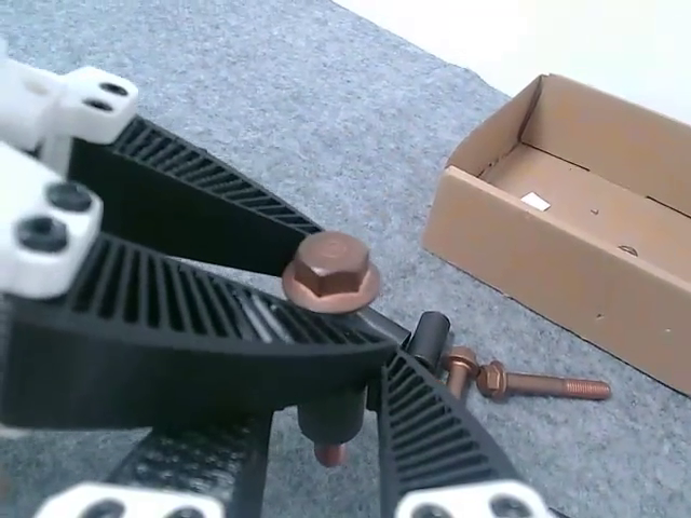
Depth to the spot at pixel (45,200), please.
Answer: around 6.8 cm
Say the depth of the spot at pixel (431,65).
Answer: around 53.4 cm
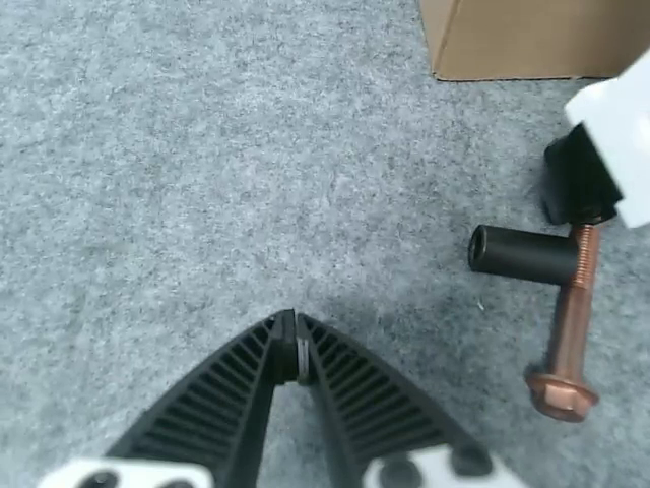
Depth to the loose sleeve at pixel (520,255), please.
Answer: around 16.4 cm
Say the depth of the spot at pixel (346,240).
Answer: around 18.1 cm
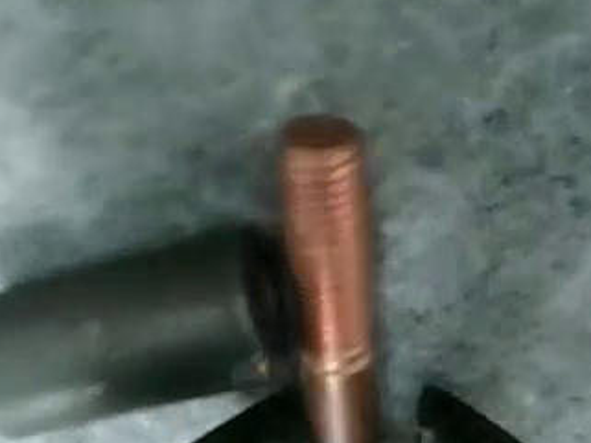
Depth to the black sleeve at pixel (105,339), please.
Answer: around 8.9 cm
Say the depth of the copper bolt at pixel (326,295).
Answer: around 9.5 cm
